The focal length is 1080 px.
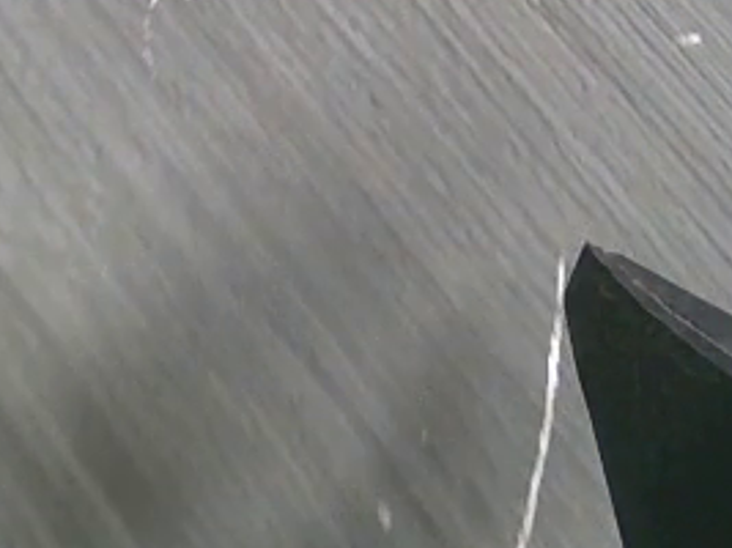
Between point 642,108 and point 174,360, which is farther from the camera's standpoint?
point 642,108

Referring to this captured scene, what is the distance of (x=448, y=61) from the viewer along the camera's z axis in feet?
0.733

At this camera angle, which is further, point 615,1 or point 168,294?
point 615,1

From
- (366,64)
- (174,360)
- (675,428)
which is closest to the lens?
(675,428)

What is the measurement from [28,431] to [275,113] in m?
0.076

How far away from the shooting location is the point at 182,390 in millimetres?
194

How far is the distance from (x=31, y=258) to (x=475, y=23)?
0.341 feet

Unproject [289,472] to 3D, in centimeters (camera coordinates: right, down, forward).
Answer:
(-1.4, 3.5, 19.5)

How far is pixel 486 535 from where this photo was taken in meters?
0.200

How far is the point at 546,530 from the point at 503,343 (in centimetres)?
3.4

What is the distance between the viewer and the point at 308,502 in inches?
7.65

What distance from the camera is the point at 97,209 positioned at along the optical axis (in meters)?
0.199

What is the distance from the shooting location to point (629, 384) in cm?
13.3

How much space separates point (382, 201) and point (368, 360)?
3.1 centimetres

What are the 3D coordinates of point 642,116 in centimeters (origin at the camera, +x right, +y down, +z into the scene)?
(5.8, -3.4, 23.0)

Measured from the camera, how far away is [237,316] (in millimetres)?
200

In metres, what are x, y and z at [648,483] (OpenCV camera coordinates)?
(0.031, 0.023, 0.127)

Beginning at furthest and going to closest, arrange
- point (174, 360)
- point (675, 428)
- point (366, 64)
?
1. point (366, 64)
2. point (174, 360)
3. point (675, 428)

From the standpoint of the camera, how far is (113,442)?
0.189 metres

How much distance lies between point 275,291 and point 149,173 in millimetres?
33

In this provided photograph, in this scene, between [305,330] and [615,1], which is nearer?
[305,330]

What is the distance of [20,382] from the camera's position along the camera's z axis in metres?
0.188

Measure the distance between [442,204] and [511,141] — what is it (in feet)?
0.068
